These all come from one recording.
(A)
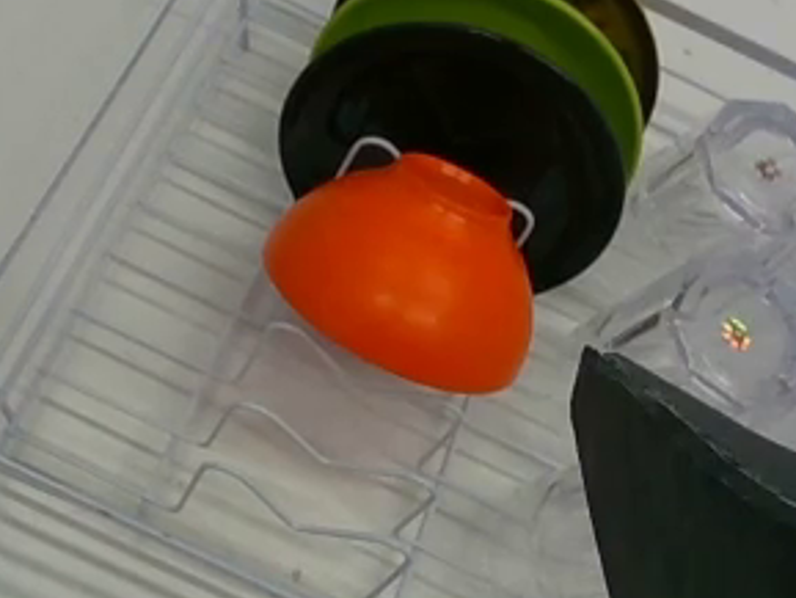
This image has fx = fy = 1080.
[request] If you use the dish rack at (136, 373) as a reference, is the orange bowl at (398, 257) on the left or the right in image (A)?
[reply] Right.
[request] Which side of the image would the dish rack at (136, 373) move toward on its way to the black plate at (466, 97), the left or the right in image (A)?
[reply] Right.
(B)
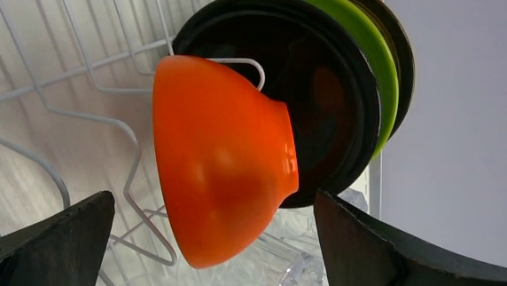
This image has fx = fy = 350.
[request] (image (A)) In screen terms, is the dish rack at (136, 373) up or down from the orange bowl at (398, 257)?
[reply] Down.
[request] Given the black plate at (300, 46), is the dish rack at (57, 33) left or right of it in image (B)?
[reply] Left.
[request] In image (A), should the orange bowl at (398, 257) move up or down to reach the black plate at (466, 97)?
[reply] Up.
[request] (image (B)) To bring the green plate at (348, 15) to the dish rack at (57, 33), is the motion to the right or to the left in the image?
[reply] Left.
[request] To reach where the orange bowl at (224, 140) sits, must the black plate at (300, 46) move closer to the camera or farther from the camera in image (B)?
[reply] Closer.
